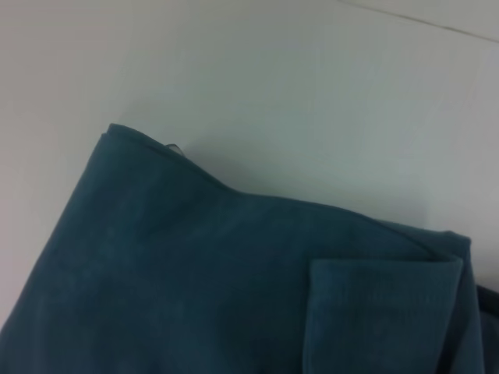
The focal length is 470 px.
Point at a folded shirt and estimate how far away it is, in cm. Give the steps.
Pixel: (195, 273)
Edge pixels: (44, 249), (469, 249)
Size in the image = 469 - 44 = 425 px
True size ≈ 20.0 cm
Depth = focal length * true size / size in the image = 470 * 20.0 / 425 = 22.1 cm
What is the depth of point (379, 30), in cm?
32.9
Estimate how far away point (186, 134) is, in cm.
32.3
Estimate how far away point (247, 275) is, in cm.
20.3
